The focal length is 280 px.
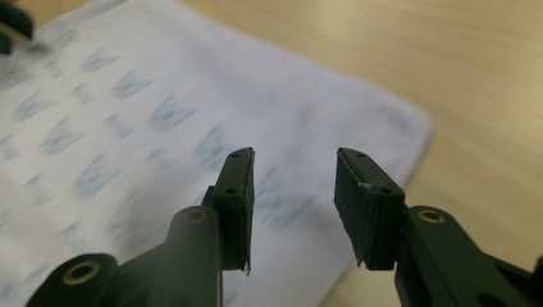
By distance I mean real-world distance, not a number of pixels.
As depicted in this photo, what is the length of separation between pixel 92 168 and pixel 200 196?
7.8 cm

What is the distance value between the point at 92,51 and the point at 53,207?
148 mm

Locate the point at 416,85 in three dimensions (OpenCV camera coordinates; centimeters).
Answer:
(9.4, -4.4, 17.8)

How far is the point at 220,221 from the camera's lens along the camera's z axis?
2.88 inches

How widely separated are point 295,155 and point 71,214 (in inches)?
5.32

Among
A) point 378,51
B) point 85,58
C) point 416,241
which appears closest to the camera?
point 416,241

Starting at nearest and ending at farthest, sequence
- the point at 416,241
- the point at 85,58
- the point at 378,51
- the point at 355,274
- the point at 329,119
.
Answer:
the point at 416,241 < the point at 355,274 < the point at 329,119 < the point at 378,51 < the point at 85,58

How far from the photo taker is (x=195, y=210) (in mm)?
72

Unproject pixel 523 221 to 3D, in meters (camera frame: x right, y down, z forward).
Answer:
(0.117, 0.032, 0.128)

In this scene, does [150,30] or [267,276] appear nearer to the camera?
[267,276]

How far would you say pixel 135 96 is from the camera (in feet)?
0.68

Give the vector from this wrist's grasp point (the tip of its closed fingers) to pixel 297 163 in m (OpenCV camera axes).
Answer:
(0.006, -0.001, 0.047)

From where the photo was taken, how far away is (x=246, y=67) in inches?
8.15

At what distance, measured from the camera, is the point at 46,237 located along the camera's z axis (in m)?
0.16

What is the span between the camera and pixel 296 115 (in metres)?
0.18

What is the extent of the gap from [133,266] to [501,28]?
258mm

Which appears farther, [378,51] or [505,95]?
[378,51]

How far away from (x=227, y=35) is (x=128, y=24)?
10.4 centimetres

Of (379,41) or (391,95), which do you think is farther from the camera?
(379,41)

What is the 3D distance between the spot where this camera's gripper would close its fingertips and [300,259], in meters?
0.05

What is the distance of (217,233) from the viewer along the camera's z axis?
0.206 feet

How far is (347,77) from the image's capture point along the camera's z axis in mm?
188

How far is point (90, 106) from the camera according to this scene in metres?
0.21

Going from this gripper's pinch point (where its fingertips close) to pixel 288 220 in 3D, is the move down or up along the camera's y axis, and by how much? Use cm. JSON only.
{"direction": "down", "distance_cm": 2.8}

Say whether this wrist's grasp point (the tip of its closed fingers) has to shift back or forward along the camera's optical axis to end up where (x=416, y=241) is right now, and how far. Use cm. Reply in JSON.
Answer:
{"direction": "back", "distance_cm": 5.1}

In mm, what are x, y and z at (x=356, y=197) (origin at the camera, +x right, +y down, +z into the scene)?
(25, 13, 82)

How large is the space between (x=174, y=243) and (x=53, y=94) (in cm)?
23.4
